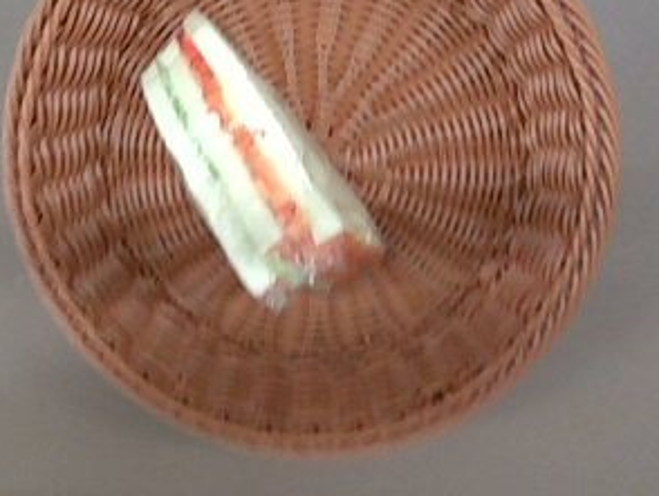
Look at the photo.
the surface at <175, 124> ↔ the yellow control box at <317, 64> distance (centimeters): not found
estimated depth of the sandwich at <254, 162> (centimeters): 37.1
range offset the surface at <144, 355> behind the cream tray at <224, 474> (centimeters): not in frame
